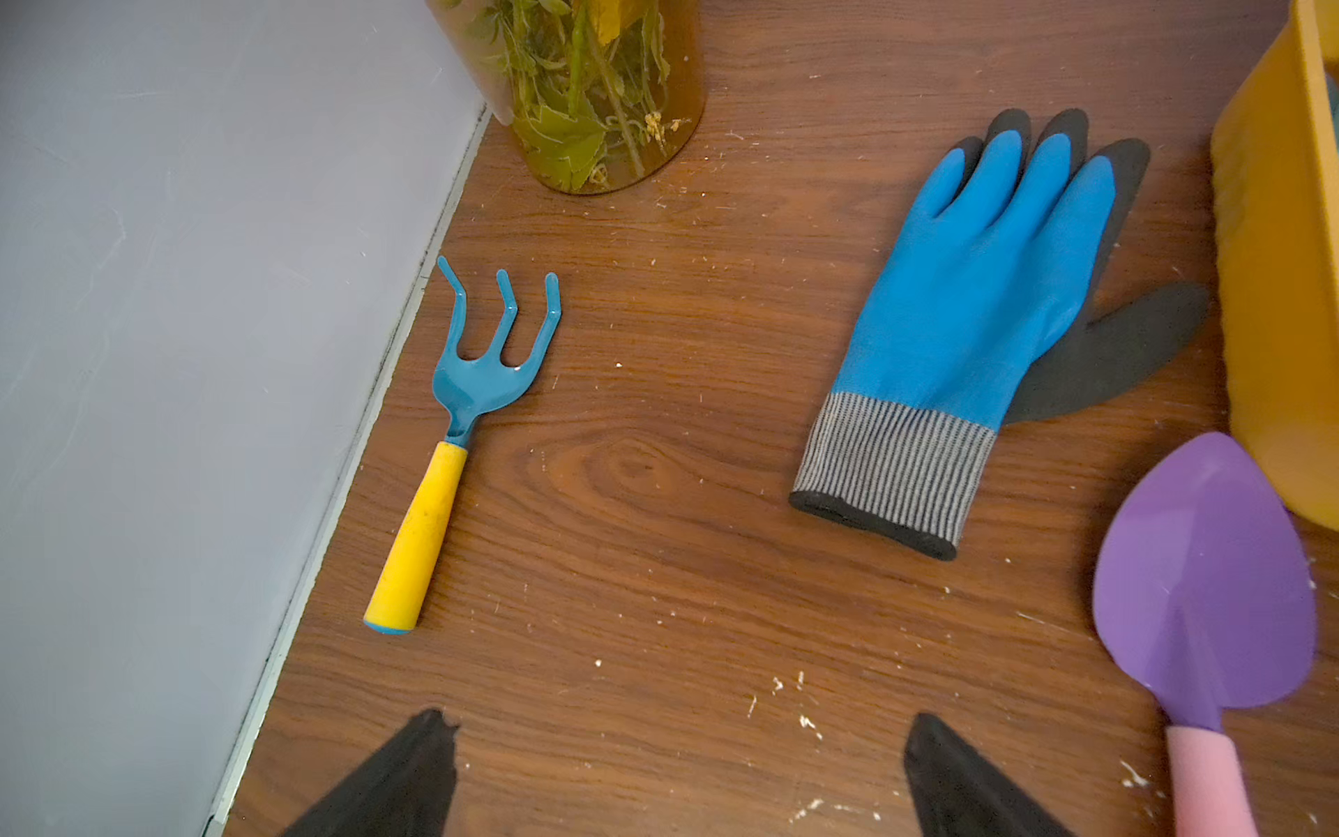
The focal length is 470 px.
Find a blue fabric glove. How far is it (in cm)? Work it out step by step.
Location: (978, 294)
Edge pixels: (869, 528), (1061, 119)
Size in the image = √((1061 - 869)² + (528 - 119)²) = 452 px
Real size ≈ 23.2 cm
Distance from the camera = focal length × real size / size in the image = 470 × 23.2 / 452 = 24.1 cm
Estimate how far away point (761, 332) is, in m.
0.279
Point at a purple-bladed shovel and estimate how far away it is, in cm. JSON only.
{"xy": [1201, 588], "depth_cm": 19.3}
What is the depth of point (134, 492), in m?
0.246
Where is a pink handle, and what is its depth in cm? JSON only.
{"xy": [1206, 768], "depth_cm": 17.1}
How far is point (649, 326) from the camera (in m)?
0.296
